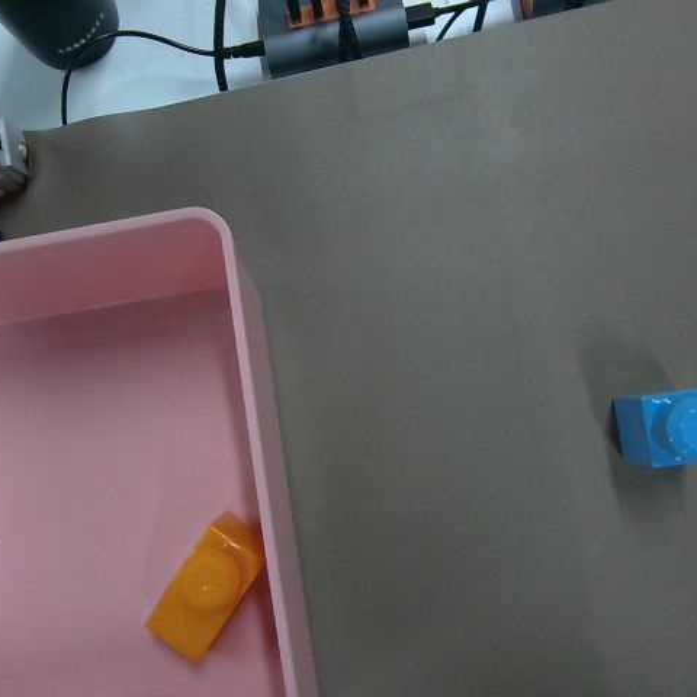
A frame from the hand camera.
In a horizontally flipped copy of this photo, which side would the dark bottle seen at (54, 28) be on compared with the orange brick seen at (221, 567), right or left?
right
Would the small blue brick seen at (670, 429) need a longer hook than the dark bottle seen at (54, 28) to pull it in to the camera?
no
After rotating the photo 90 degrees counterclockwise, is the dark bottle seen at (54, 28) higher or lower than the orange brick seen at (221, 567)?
lower
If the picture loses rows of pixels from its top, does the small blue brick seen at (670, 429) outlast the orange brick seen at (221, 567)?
no
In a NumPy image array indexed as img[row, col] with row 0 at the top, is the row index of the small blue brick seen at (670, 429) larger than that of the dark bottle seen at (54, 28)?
yes
